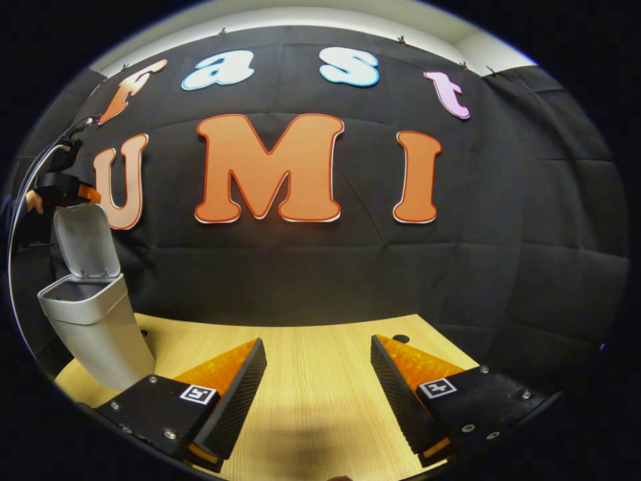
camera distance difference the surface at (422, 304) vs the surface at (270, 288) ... 17 cm
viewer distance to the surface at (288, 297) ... 65 cm
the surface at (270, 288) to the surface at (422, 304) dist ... 62 cm
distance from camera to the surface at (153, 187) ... 48 cm
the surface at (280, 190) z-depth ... 57 cm
